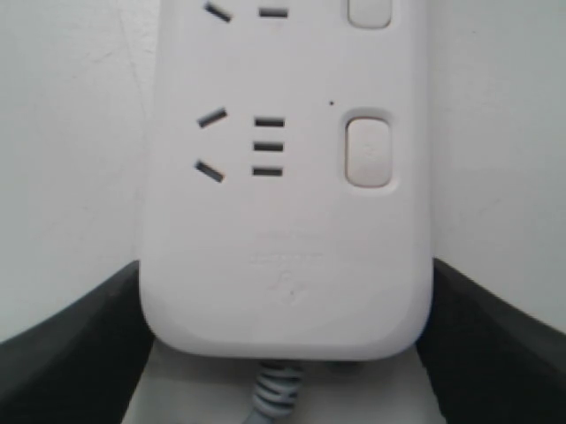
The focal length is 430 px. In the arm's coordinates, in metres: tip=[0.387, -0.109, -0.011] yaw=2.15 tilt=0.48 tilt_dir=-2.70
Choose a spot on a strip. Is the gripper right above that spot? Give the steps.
Strip: pixel (283, 221)
Where the gripper would land: (287, 308)
Offset right in the image ≈ -0.003 m
Offset up in the image ≈ 0.022 m
Image right, in the arm's axes = (cos(yaw), sin(yaw)) = (cos(2.15), sin(2.15)) = (-0.547, 0.837)
Image up, in the arm's axes = (-sin(yaw), cos(yaw)) = (-0.837, -0.547)
Move = offset right · image right + offset up · image up = -0.003 · (-0.547, 0.837) + 0.022 · (-0.837, -0.547) = (-0.017, -0.015) m
Goal = tip + move = (0.387, -0.109) + (-0.017, -0.015) = (0.370, -0.124) m
Length of the move = √((-0.017)² + (-0.015)²) = 0.023 m
Lined up (within 0.02 m)? 0.023 ≥ 0.02, so no
